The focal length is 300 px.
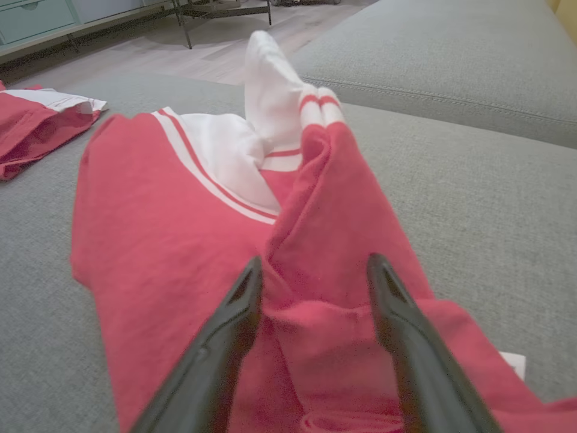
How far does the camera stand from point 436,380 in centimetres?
5.8

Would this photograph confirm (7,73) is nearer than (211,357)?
No

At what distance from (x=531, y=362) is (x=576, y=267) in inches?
2.72

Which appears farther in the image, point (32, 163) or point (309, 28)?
point (309, 28)

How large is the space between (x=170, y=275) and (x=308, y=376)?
61mm

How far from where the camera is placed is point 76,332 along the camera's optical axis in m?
0.148

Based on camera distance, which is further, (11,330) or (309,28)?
(309,28)

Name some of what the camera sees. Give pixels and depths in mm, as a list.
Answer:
- garment (167, 240): 117 mm

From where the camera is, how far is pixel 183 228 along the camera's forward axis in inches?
4.72

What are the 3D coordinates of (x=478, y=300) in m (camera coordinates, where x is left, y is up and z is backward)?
(-0.092, -0.040, -0.132)

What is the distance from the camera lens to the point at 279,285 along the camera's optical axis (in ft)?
0.326

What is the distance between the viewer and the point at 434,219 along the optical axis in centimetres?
17.4

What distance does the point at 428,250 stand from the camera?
157 millimetres

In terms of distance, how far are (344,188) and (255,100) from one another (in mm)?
78

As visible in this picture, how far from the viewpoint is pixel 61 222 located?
0.680 ft

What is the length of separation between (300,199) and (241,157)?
0.192 ft

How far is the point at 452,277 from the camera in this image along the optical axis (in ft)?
0.469

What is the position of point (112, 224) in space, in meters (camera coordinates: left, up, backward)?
(0.073, -0.003, -0.128)
